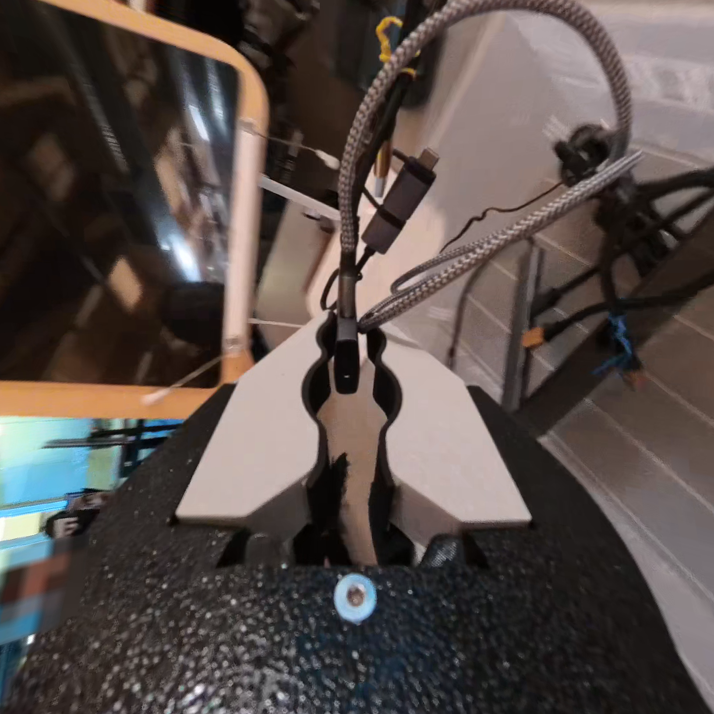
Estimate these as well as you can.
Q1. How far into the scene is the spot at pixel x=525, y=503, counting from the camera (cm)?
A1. 6.7

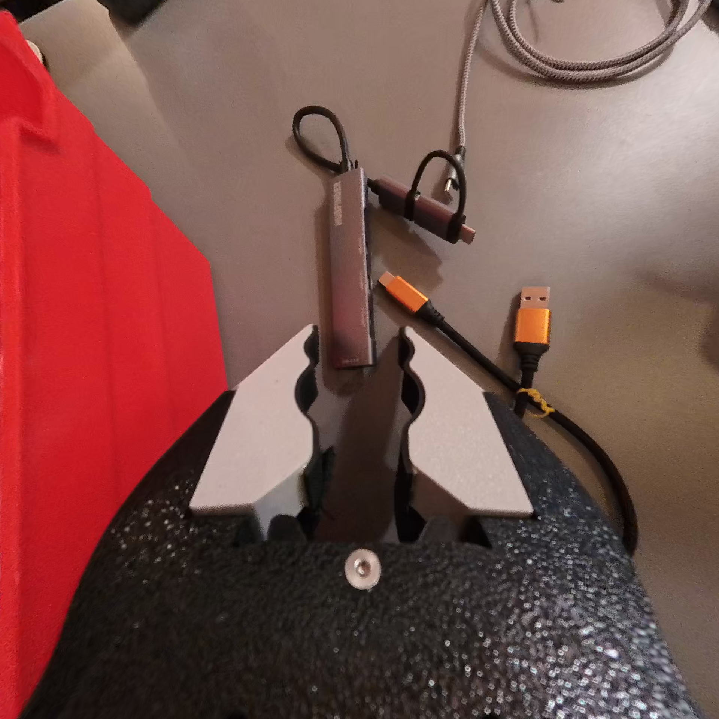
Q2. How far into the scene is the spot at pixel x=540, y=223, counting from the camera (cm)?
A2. 15.7

